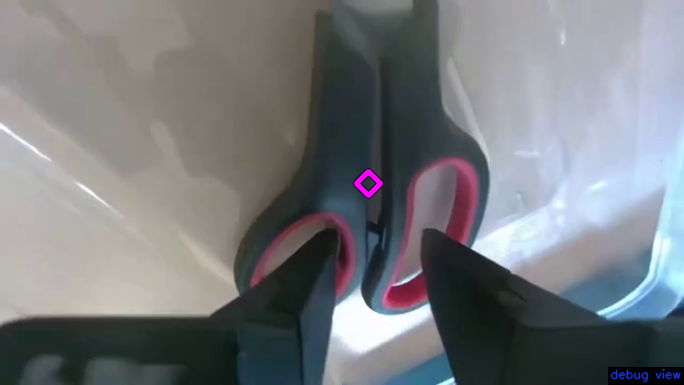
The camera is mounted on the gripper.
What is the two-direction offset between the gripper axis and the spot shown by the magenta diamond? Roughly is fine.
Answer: 0 in to the left, then 1 in up
